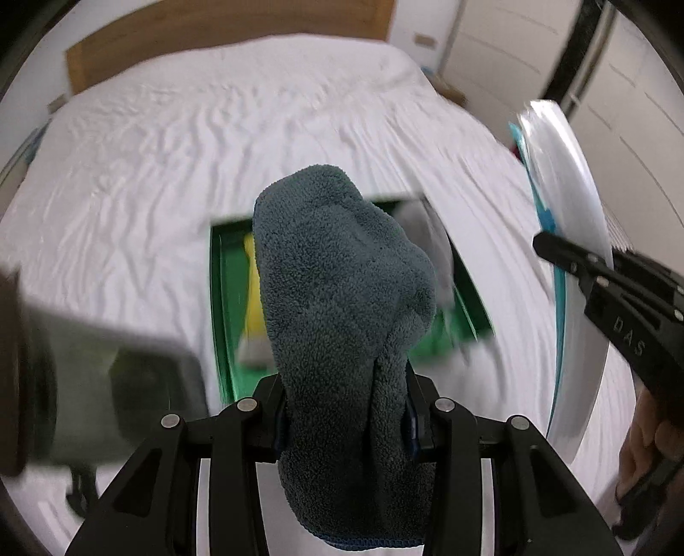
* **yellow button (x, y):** no yellow button in this image
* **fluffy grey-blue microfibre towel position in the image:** column 342, row 299
